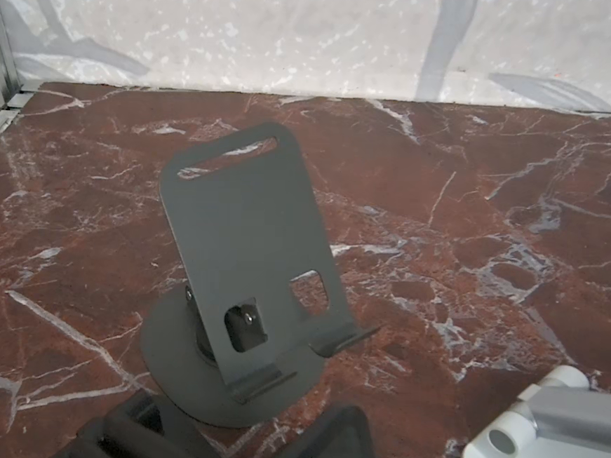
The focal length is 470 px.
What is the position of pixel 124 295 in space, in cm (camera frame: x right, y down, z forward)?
(-9.4, 3.2, 23.1)

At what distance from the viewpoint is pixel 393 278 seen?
269mm

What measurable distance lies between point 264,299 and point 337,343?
32mm

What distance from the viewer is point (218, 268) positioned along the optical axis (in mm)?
164

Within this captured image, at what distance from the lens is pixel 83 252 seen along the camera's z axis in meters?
0.248

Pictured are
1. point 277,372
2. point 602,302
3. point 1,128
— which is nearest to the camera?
point 277,372

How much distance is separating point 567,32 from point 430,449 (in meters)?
0.347

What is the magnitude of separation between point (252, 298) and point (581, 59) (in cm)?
38.0

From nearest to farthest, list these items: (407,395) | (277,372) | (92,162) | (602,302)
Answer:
(277,372) → (407,395) → (602,302) → (92,162)

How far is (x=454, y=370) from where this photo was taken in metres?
0.231

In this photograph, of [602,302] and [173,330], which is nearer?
[173,330]

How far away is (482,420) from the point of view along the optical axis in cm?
21.5

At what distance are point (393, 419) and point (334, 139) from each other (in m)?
0.208

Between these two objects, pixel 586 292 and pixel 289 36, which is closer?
pixel 586 292

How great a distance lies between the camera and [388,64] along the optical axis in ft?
1.460

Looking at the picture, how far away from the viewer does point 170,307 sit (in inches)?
9.03

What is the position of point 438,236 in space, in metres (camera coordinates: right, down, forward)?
(0.069, 0.006, 0.299)

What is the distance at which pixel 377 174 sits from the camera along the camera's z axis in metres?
0.337

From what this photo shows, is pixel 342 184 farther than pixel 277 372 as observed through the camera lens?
Yes

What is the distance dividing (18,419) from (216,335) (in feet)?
0.324

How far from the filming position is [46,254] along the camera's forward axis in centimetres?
24.3

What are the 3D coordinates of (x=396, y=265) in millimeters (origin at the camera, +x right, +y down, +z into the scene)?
(45, 20, 277)

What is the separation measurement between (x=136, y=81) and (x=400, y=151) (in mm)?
248
